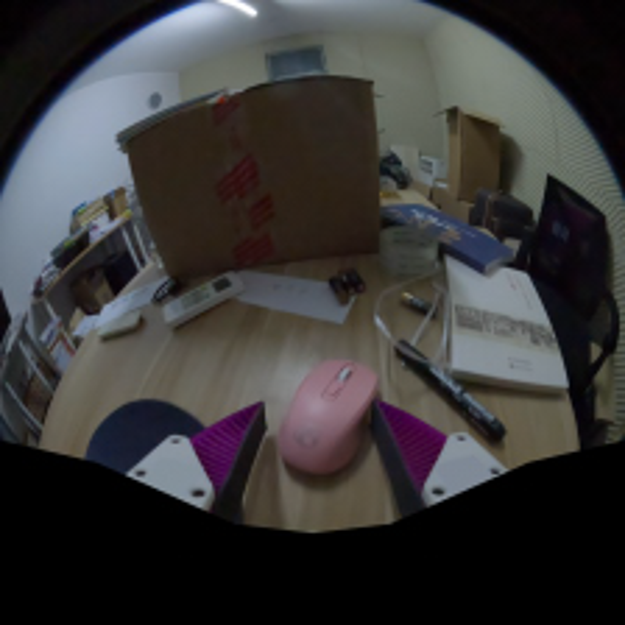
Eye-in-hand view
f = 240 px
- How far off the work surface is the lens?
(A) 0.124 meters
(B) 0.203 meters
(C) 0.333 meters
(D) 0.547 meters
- B
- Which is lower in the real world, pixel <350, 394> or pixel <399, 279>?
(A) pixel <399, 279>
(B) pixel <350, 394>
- A
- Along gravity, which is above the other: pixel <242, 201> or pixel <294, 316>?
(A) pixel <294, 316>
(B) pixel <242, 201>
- B
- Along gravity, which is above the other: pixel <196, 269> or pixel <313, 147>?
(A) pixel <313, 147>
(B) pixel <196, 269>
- A
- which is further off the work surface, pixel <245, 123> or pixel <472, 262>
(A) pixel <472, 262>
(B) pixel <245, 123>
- B
